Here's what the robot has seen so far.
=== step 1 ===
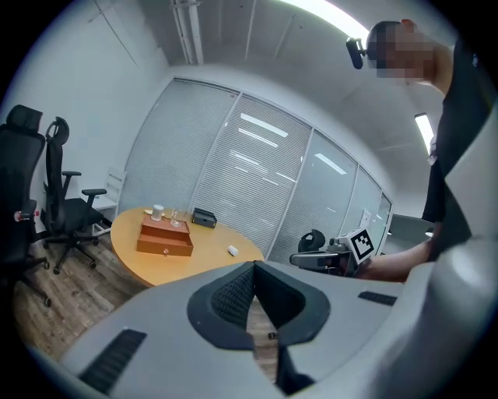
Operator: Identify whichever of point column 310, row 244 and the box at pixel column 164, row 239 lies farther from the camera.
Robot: Point column 310, row 244
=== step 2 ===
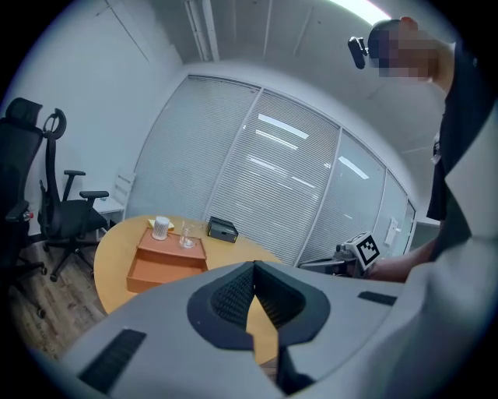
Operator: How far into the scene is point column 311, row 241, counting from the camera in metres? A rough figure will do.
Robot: 1.2 metres
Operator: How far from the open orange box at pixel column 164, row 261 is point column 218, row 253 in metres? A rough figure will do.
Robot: 0.3 metres
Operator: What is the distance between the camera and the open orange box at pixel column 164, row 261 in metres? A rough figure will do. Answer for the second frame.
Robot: 0.3 metres
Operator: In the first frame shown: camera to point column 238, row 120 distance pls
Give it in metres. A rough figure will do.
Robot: 1.3 metres
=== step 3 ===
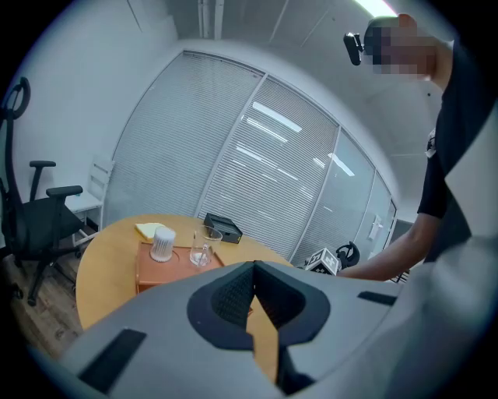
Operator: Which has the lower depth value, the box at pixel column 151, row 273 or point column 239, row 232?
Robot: The box at pixel column 151, row 273
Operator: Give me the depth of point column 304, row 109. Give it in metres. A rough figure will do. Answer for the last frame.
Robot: 1.1 metres
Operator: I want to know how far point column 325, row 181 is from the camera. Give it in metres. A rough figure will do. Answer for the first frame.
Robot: 1.5 metres
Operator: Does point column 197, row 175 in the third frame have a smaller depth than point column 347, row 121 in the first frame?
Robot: Yes
